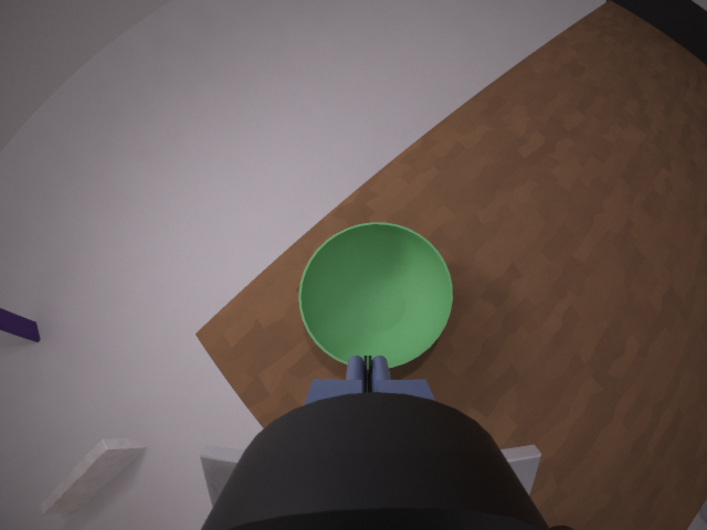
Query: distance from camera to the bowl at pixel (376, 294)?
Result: 0.49 meters.
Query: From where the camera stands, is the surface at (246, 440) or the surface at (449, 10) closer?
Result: The surface at (246, 440).
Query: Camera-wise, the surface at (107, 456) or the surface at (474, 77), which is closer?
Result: The surface at (107, 456).
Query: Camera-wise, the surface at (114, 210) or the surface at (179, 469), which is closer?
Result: The surface at (179, 469).
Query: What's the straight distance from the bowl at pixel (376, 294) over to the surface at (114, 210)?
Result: 1.84 meters.
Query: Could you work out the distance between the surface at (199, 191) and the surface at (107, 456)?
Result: 1.27 meters.
